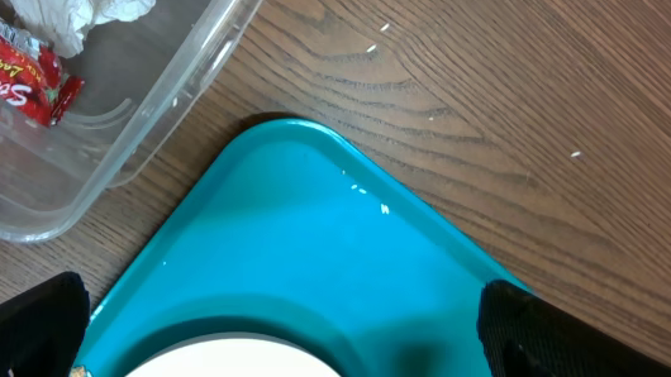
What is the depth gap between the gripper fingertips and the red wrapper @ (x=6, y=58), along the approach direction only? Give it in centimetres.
12.2
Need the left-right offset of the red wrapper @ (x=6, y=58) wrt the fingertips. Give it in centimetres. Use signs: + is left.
13.1
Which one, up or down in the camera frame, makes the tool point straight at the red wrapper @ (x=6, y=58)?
up
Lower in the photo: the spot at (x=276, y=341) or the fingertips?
the spot at (x=276, y=341)
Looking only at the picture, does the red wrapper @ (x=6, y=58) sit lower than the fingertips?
no
